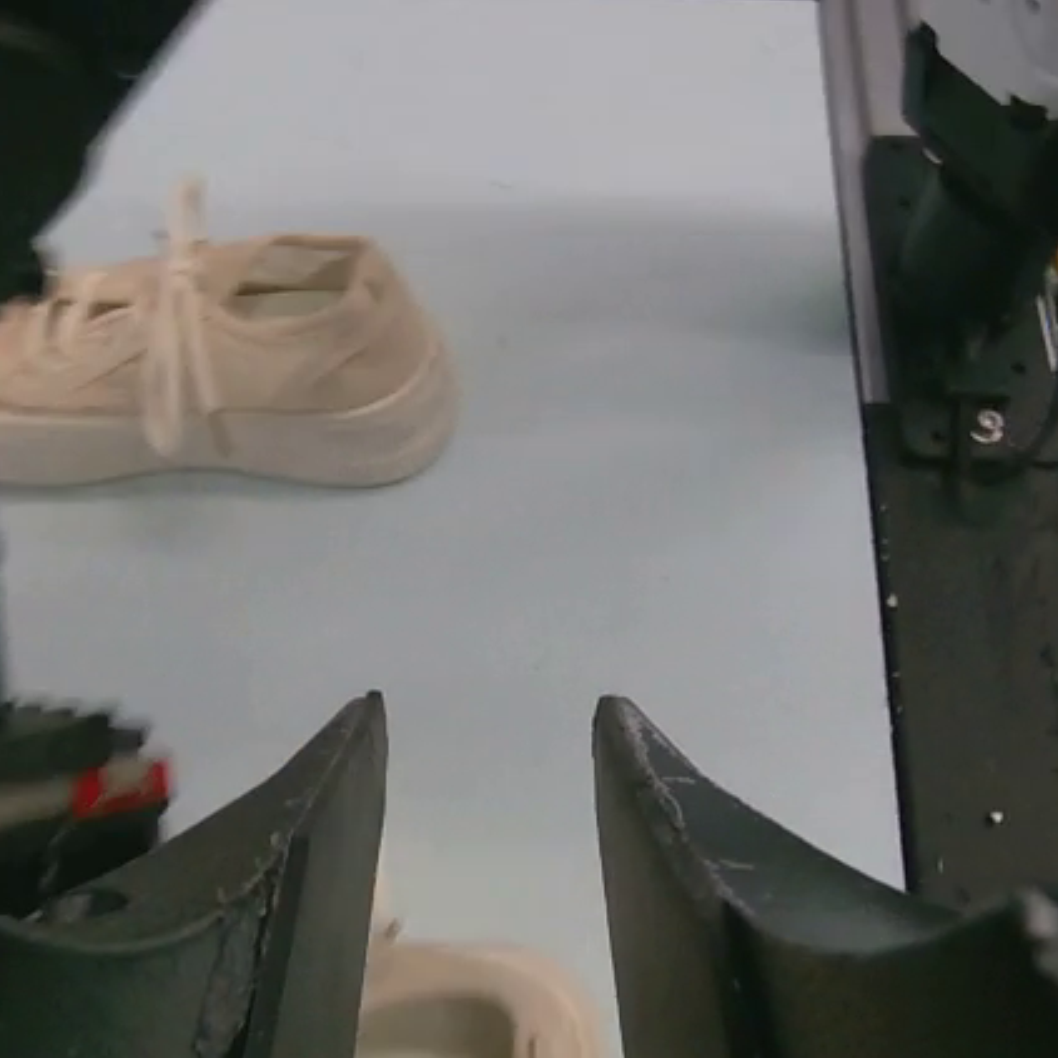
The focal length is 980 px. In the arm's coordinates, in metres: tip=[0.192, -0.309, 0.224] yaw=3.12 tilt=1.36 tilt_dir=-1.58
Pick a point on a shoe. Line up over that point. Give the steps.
Shoe: pixel (264, 357)
Going straight down, the gripper lands at: (514, 939)
Offset right in the picture ≈ -0.090 m
Offset up in the picture ≈ 0.201 m
Picture right, in the arm's axes = (cos(yaw), sin(yaw)) = (cos(3.12), sin(3.12)) = (-1.000, 0.022)
Picture up, in the arm's axes = (-sin(yaw), cos(yaw)) = (-0.022, -1.000)
Move = offset right × picture right + offset up × picture up = -0.090 × (-1.000, 0.022) + 0.201 × (-0.022, -1.000) = (0.086, -0.203) m
Target = tip + move = (0.192, -0.309) + (0.086, -0.203) = (0.278, -0.512) m
Distance to move = √(0.086² + (-0.203)²) = 0.220 m
Lined up to begin with (within 0.02 m)? 0.220 ≥ 0.02, so no
